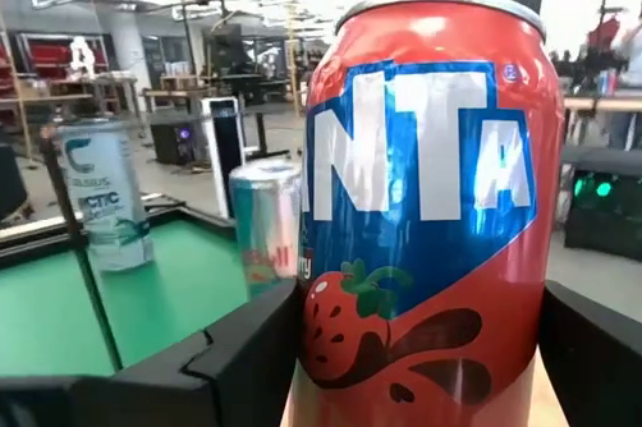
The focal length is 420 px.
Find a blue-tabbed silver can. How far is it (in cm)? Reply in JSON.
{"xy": [100, 174], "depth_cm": 39.7}
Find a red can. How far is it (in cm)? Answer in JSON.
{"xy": [435, 109], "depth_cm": 8.0}
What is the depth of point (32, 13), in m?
3.638
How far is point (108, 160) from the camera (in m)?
0.398
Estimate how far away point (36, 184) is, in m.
3.083
